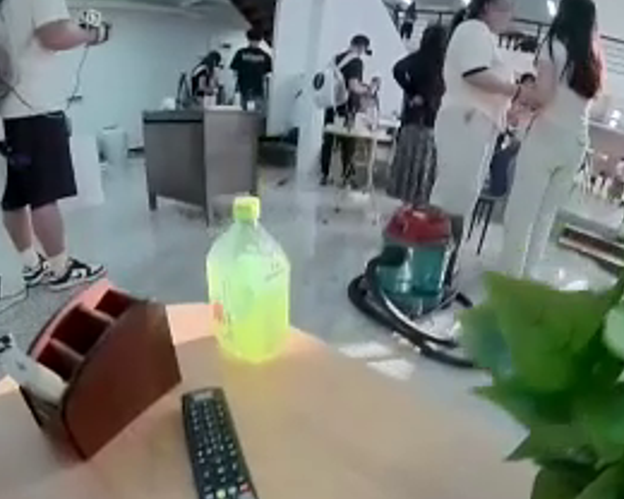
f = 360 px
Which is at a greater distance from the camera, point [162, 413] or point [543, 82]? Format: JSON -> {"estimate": "point [543, 82]"}
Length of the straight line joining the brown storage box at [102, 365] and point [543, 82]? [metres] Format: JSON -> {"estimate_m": 2.01}
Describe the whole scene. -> A light wooden table in the foreground holds a brown organizer with compartments, a black remote control and a clear bottle of yellow-green liquid, with green leaves at the right. Behind it, several people stand around a bright room with a shiny pale floor, some of them near desks. A vacuum cleaner with a red top and a black hose sits on the floor.
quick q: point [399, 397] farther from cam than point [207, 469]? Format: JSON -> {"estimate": true}
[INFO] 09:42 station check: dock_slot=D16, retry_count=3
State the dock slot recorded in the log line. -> The dock slot recorded is D16.
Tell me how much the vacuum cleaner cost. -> I can't tell the vacuum cleaner's price from the photo.
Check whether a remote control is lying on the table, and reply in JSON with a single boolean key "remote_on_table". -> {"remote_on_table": true}
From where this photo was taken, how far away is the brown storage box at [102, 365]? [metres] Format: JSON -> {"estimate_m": 0.33}
